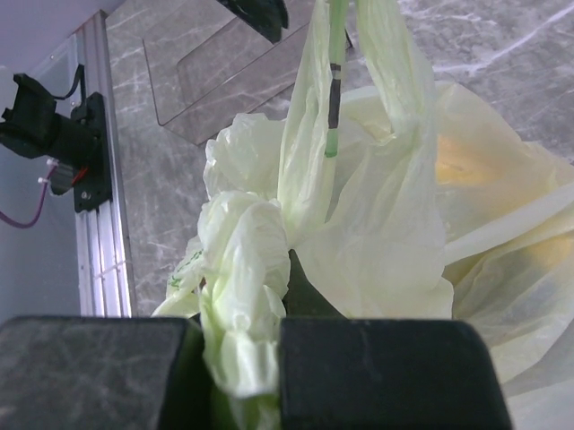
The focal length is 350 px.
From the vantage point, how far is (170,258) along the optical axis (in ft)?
1.389

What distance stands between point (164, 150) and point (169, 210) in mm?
90

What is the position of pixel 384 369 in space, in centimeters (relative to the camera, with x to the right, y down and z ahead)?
(0.8, 1.4, 3.1)

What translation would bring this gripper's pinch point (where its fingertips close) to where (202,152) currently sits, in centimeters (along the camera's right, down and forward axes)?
(-11.0, -9.4, 29.3)

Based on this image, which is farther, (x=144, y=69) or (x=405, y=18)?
(x=144, y=69)

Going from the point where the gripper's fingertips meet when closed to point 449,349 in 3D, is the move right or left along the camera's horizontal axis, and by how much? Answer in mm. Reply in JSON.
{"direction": "right", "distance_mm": 20}

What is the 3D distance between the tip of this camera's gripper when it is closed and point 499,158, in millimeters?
170

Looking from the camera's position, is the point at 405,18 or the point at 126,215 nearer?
the point at 405,18

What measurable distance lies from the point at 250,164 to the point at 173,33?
46.5cm

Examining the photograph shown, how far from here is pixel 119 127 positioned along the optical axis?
537 mm

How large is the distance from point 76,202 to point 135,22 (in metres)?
0.318

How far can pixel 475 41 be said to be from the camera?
0.320m

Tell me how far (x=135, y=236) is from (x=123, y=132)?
0.176 meters

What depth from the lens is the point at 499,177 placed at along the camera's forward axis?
0.740 ft

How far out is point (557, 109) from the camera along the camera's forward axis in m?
0.277

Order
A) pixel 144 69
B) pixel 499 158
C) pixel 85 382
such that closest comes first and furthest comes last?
pixel 85 382
pixel 499 158
pixel 144 69

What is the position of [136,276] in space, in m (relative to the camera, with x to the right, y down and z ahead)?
(-0.198, 0.080, 0.442)

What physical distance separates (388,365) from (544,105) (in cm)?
33.3

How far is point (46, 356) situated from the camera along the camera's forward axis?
3.2 centimetres

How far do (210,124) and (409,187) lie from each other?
35.8cm

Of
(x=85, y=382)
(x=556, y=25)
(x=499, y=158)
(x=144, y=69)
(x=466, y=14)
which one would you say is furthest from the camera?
(x=144, y=69)

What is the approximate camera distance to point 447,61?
1.075ft

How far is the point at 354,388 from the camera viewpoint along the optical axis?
30 millimetres

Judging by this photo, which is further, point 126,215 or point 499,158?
point 126,215

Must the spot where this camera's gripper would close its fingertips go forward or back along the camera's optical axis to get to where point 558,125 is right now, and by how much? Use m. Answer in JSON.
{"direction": "forward", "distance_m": 0.125}

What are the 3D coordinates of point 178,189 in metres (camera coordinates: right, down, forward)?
(-0.147, -0.030, 0.446)

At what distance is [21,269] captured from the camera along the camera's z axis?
0.560 meters
